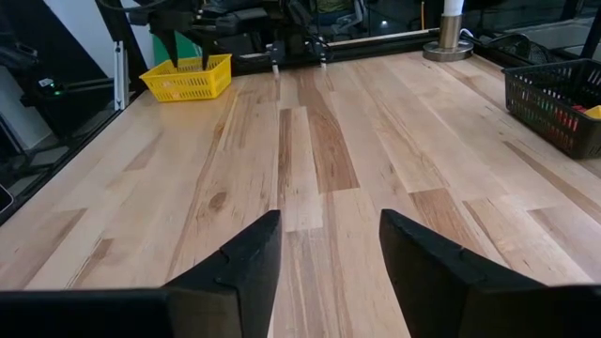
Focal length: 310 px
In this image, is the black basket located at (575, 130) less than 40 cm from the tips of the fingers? Yes
